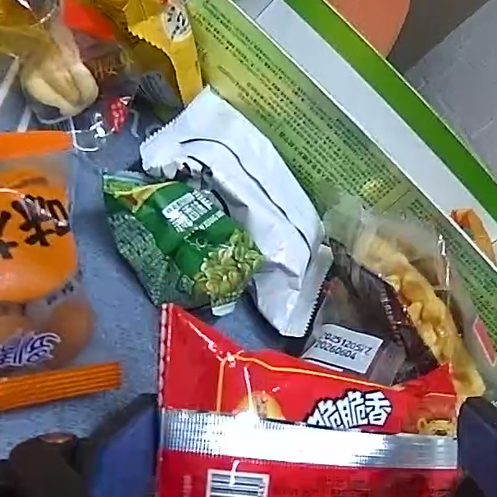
Cropping in from just one edge, from which edge, bottom or top, would the red snack packet at (300, 465) survive longer than the green packet at (185, 243)? -> top
Which way would a fan aimed from the green packet at (185, 243) at the red snack packet at (300, 465) push the air, right or left as seen by the camera? -> right
From this camera angle, which side of the red snack packet at (300, 465) should you search to find the green packet at (185, 243): right or left? -> left
Which statement about distance from the camera is true: the white packet at (243, 178) is nearer or the red snack packet at (300, 465) is nearer? -> the red snack packet is nearer
In the OpenGL convention, where the camera looks down the negative z axis, which object has the more negative z value, the white packet at (243, 178) or the red snack packet at (300, 465)? -> the white packet
With y measured downward from the top of the image, whose center has the higher y number, the green packet at (185, 243) or the red snack packet at (300, 465)? -> the red snack packet
